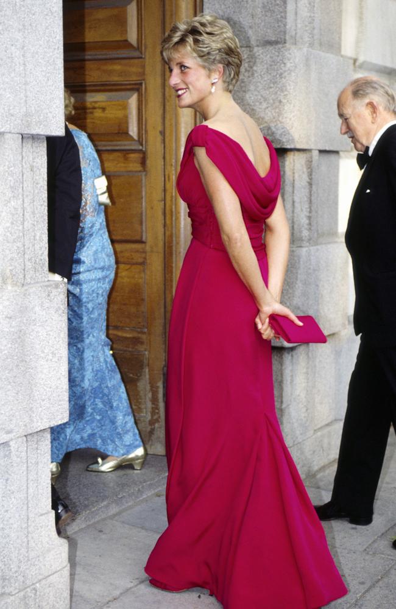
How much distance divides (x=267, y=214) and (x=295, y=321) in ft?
1.53

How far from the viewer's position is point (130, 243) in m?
5.28

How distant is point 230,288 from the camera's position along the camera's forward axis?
12.0 ft

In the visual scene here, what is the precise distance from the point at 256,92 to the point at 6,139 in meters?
2.18

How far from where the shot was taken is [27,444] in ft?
10.3

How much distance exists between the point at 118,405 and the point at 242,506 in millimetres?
1589

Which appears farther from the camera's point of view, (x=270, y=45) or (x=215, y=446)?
(x=270, y=45)

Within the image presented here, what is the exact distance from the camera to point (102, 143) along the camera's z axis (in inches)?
208

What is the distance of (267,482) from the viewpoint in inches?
139

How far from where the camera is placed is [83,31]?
521 cm

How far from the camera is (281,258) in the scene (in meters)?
3.85

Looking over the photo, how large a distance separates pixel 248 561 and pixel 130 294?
219 centimetres

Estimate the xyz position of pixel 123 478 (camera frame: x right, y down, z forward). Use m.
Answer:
(-0.39, 0.92, 4.98)

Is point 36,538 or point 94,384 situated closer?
point 36,538

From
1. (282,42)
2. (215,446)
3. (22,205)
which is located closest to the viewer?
(22,205)

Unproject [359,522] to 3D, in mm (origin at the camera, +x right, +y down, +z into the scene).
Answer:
(765, 1033, 4484)

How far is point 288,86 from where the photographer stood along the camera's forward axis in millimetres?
4801

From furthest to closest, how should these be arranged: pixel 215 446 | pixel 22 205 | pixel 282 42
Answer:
pixel 282 42, pixel 215 446, pixel 22 205

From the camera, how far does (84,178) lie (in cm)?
459

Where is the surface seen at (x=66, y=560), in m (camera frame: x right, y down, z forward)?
(-0.47, 0.91, 3.36)

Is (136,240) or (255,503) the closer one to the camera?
(255,503)

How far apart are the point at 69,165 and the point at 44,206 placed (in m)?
1.19

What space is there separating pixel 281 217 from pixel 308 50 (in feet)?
4.51
